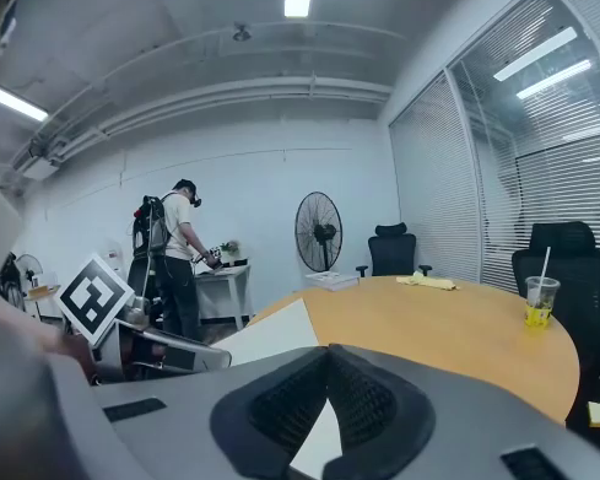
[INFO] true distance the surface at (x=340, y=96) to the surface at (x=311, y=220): 1.64 metres.
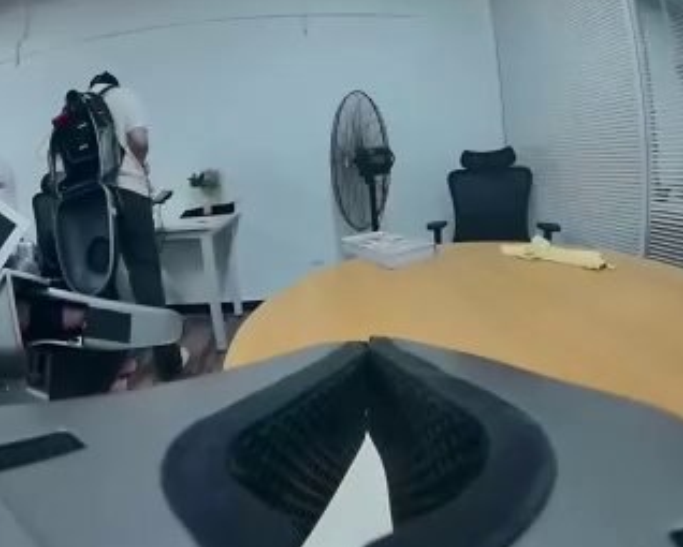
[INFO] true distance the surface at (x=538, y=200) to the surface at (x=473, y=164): 0.46 metres.
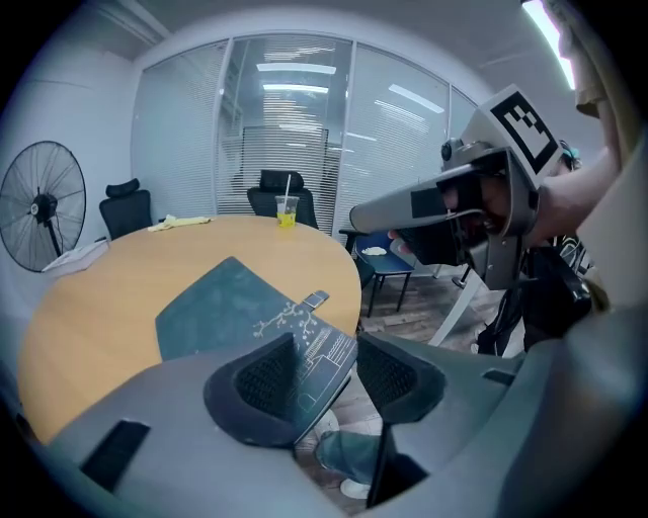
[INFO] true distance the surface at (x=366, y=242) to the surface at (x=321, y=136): 0.97 metres.
